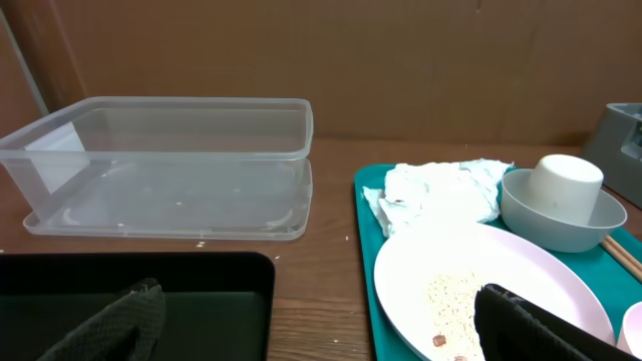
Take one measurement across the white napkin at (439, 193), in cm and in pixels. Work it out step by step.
Physical size ≈ 15.7 cm
Endpoints: (369, 203), (497, 185)
Size in pixels = √((497 − 369)² + (203 − 185)²) = 129 px
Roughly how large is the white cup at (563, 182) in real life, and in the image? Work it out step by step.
Physical size ≈ 7.3 cm
Endpoints: (552, 218), (573, 156)
Size in pixels = √((573 − 552)² + (218 − 156)²) = 65 px
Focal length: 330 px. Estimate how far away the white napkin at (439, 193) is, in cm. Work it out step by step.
Distance from the camera = focal length × physical size ÷ size in pixels = 330 × 15.7 ÷ 129 = 40.2 cm
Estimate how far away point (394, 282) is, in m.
0.29
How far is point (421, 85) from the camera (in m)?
0.56
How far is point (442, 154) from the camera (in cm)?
56.8
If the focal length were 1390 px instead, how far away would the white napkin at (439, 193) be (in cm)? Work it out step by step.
Distance from the camera = focal length × physical size ÷ size in pixels = 1390 × 15.7 ÷ 129 = 169.2 cm
